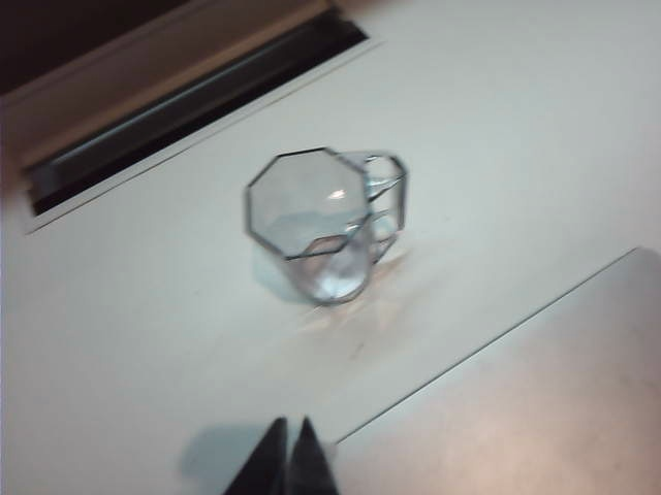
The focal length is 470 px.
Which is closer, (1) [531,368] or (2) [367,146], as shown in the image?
(1) [531,368]

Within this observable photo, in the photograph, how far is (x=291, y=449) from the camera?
320 mm

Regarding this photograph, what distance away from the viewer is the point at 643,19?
0.448 meters

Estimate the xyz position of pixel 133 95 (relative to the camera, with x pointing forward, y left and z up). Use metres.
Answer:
(0.497, 0.217, 0.162)

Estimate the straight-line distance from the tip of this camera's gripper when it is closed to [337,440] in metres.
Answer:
0.240

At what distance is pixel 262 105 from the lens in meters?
0.465

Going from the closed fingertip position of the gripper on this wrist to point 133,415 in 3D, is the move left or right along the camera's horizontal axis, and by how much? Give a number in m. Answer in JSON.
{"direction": "left", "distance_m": 0.141}

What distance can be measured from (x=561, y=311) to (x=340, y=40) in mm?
347

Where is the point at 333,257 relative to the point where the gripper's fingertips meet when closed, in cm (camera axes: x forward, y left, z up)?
(20.3, -0.5, 3.2)

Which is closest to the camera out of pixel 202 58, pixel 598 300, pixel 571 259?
pixel 598 300

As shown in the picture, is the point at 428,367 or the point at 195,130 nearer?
the point at 428,367

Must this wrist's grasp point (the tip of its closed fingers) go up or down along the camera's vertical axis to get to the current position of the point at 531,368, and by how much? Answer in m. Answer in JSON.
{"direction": "down", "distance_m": 0.039}

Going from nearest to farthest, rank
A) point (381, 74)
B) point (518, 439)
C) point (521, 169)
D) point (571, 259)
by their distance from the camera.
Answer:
1. point (518, 439)
2. point (571, 259)
3. point (521, 169)
4. point (381, 74)

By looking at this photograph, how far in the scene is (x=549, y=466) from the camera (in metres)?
0.276

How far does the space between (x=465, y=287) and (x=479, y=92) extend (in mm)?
195

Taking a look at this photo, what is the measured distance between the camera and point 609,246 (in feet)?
1.156

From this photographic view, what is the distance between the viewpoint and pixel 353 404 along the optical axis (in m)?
0.327

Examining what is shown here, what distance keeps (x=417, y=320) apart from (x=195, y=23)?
374mm

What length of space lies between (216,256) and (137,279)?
2.70 inches

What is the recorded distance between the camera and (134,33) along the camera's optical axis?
46.0 cm

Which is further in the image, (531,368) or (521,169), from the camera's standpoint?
(521,169)

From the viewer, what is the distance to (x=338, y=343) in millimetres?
348

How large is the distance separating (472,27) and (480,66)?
2.14 inches

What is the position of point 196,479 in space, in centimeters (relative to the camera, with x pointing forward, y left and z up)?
(31.9, 9.7, -15.6)

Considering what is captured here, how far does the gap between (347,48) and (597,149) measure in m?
0.257

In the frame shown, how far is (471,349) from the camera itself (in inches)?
13.04

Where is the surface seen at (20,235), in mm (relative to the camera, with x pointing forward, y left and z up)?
(434, 294, 12)
